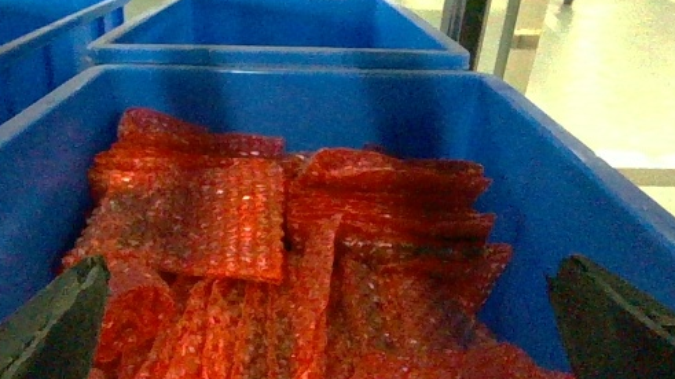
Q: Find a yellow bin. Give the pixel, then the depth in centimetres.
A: I don't see the yellow bin anywhere in the frame.
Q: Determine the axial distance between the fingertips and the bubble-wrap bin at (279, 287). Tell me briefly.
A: Around 16.6 centimeters to go.
